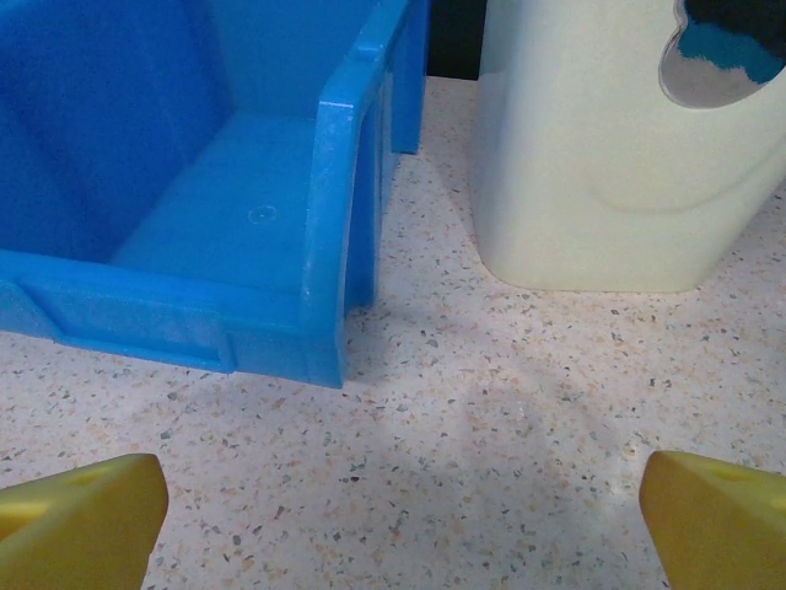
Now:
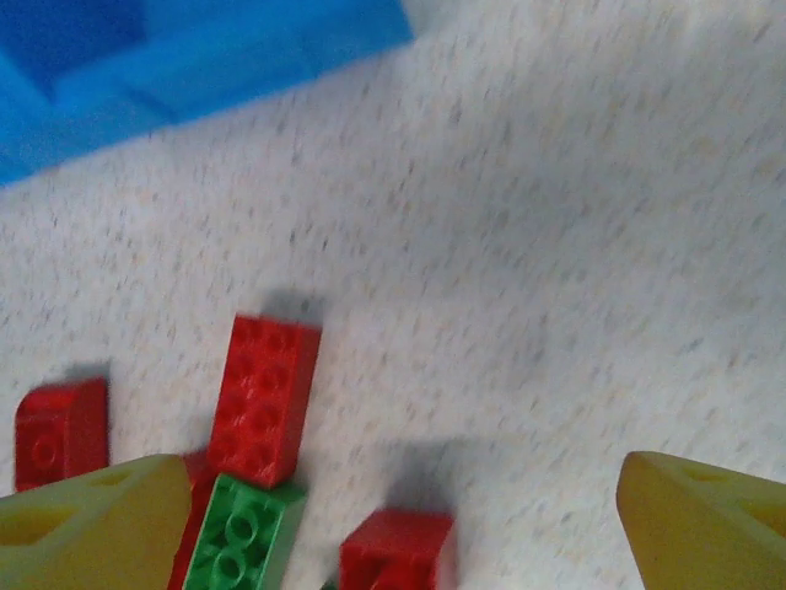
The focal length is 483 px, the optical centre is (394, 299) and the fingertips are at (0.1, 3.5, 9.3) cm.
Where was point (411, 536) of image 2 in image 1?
out of view
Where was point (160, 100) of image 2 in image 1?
[58, 311]
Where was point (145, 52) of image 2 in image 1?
[67, 265]
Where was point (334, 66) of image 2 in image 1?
[253, 368]
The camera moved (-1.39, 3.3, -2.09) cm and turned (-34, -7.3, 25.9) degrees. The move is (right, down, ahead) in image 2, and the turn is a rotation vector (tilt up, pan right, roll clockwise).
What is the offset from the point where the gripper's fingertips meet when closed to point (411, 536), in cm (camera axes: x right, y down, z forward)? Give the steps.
In image 1: out of view, so can't triangulate
Estimated depth: about 16.5 cm
Right of the camera = (x - centre x) * depth / focal length = (411 - 394) * 16.5 / 483 = 0.6 cm
Down from the camera = (y - centre y) * depth / focal length = (536 - 299) * 16.5 / 483 = 8.1 cm
Offset = (right, down, depth) - fingertips = (0.6, 8.1, 16.5) - (0.1, 3.5, 9.3) = (0.5, 4.6, 7.2) cm
If I closed now, would that point be between the fingertips? no
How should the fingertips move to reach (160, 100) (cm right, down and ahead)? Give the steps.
In image 1: (58, 311)
Lens distortion: small
Corrected for the turn = (58, 311) rotated by (34, 7.3, -25.9) degrees = (95, 161)
Disparity in x = 95 - 160 = -65 px
Pixels from centre = 95 - 394 = -299 px
Depth = (focal length * move right - pixels from centre * move ahead) / disparity = (483 * (-1.39) - (-299) * (-2.09)) / (-65) = (-671.37 - 624.91) / (-65) = -1296.28 / (-65) = 19.9 cm
Right of the camera: about -9.8 cm
Down from the camera: about -8.4 cm
Offset = (right, down, depth) - fingertips = (-9.8, -8.4, 19.9) - (0.1, 3.5, 9.3) = (-9.9, -11.9, 10.6) cm
If I closed now, would that point be between the fingertips? no
